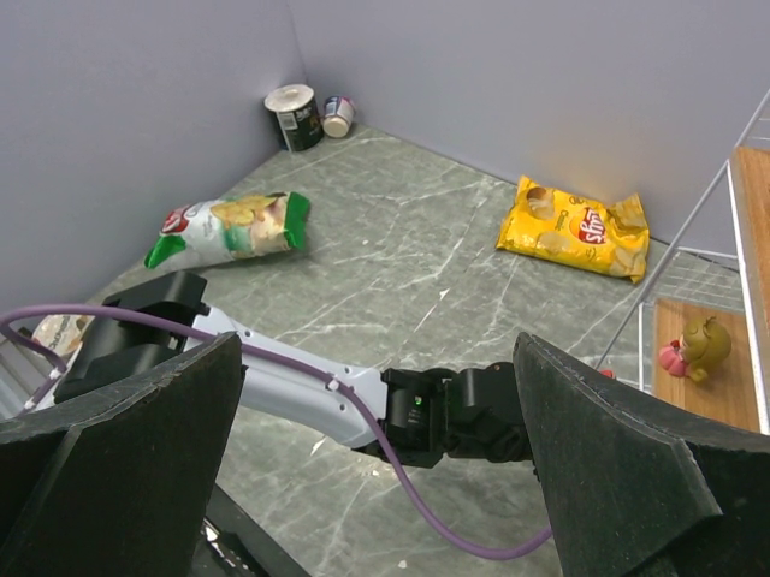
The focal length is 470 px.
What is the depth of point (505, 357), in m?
0.68
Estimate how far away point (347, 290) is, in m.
0.78
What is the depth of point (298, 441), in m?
0.64
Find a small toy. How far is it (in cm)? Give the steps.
Location: (704, 345)
Edge pixels: (672, 374), (722, 324)
Size in pixels = sqrt((722 - 672)^2 + (374 - 324)^2) = 71 px
True size: about 5.6 cm
Depth = focal length * true size / size in pixels = 470 * 5.6 / 71 = 37.1 cm
